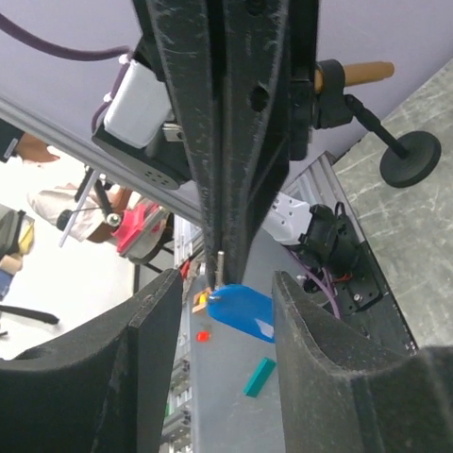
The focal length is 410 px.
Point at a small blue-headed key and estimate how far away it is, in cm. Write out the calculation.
Pixel: (241, 310)
Endpoints: (236, 329), (253, 290)
Apparent span = √((253 - 236)² + (329 - 290)²) = 43 px
True span ≈ 1.7 cm
Distance from the camera = focal length · true span / apparent span = 410 · 1.7 / 43 = 16.2 cm
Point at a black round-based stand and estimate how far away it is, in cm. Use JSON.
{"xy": [411, 157], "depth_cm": 70.6}
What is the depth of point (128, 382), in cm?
8.0
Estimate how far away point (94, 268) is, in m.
3.18
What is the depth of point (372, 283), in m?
0.66
